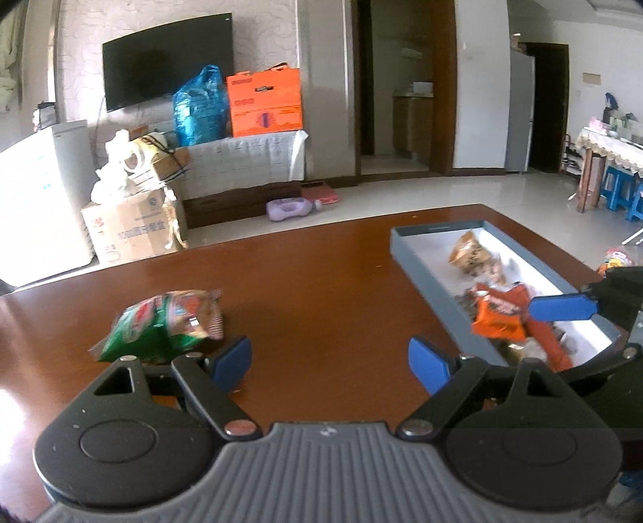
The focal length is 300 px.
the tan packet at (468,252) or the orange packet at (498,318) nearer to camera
The orange packet
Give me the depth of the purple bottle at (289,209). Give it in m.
1.7 meters
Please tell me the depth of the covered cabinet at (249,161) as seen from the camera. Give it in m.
1.6 meters
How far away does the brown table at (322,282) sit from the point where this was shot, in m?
0.4 meters
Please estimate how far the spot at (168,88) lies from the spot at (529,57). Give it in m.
3.7 meters
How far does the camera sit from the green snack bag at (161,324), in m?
0.2 meters
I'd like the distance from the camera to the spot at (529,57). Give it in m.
2.2 meters
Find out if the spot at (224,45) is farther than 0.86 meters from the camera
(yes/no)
Yes
